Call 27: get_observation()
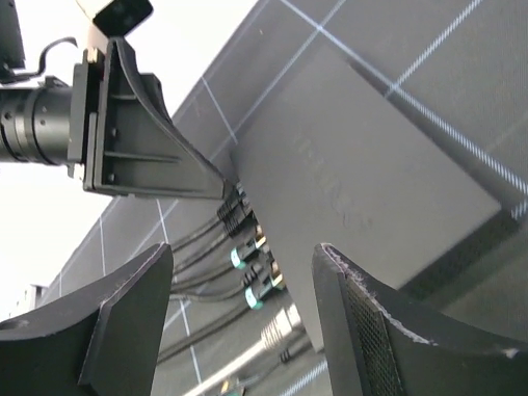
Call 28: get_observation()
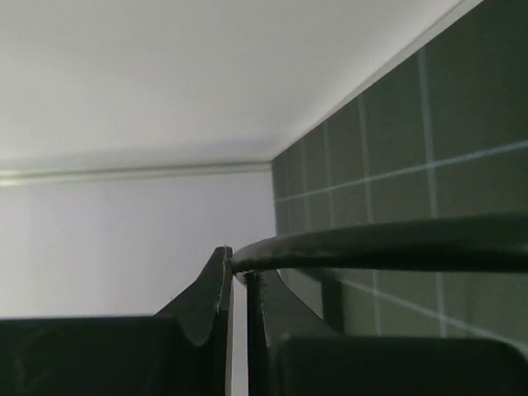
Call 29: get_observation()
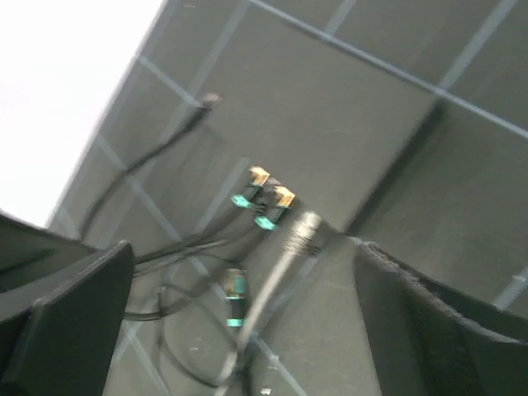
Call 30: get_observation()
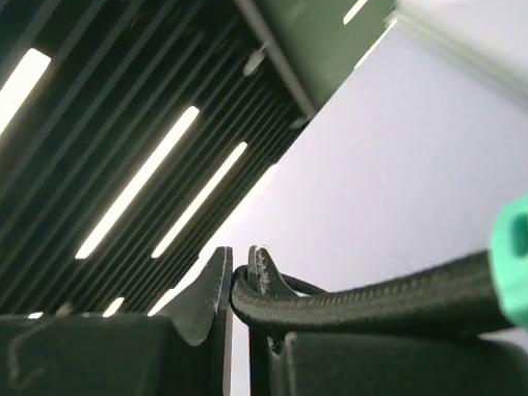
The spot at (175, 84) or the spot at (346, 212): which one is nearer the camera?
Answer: The spot at (346, 212).
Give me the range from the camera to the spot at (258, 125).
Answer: About 265.8 cm.
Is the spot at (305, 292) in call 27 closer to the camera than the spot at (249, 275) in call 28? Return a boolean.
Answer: False
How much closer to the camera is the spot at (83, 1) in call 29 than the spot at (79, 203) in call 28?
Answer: 35.2 cm.
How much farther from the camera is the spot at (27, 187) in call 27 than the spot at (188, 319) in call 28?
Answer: 42.9 cm.
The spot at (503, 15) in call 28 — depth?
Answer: About 22.8 cm.
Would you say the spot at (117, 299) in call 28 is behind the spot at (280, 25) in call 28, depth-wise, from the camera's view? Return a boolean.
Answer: True
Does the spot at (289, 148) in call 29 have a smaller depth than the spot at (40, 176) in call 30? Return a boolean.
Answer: True
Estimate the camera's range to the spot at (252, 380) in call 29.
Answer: About 30.6 cm.
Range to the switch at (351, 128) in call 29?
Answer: About 26.6 cm.
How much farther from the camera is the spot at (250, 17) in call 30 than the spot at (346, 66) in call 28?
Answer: 156.9 cm.
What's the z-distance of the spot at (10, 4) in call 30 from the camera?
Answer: About 122.7 cm.
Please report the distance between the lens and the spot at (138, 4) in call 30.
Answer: About 155.6 cm.
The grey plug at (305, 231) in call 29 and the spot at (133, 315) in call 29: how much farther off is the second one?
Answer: About 10.7 cm.
